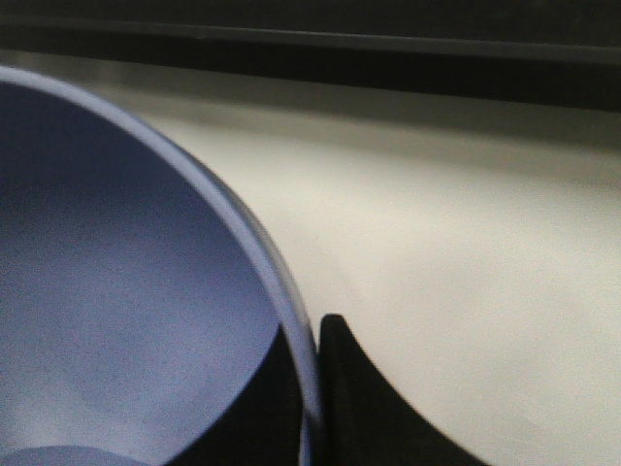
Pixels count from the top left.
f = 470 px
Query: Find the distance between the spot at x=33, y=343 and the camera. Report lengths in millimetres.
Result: 148
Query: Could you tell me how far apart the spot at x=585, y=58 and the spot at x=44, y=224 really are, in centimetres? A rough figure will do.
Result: 23
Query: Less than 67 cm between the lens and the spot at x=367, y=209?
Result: Yes.
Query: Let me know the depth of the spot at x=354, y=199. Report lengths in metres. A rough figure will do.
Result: 0.36
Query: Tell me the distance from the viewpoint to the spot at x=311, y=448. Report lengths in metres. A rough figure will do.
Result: 0.09
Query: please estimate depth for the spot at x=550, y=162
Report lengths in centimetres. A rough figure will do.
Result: 29
